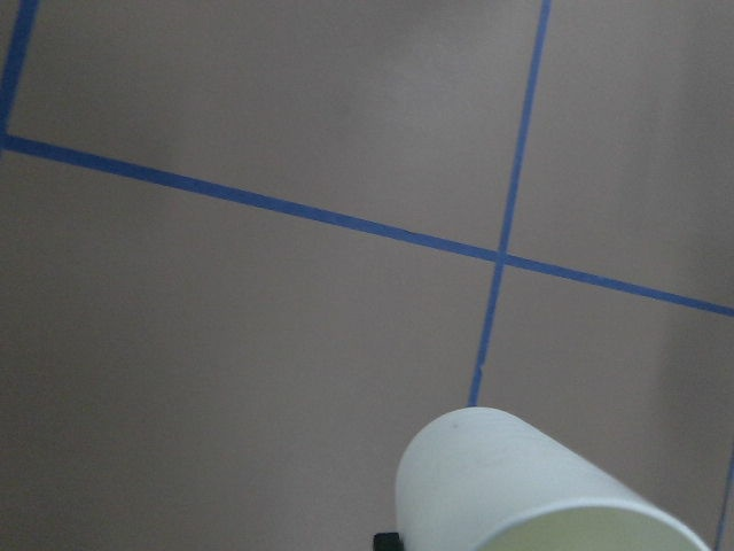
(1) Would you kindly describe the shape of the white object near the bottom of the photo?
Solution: It is rounded and roughly cylindrical, like a cup.
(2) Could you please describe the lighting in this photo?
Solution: Dim and rather dull.
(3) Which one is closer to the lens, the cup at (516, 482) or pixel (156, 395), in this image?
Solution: Looking at the cup at (516, 482) and pixel (156, 395), what sits nearer the lens is the cup at (516, 482).
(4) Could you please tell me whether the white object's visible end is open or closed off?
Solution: The end facing the lower right is open, with a visible rim.
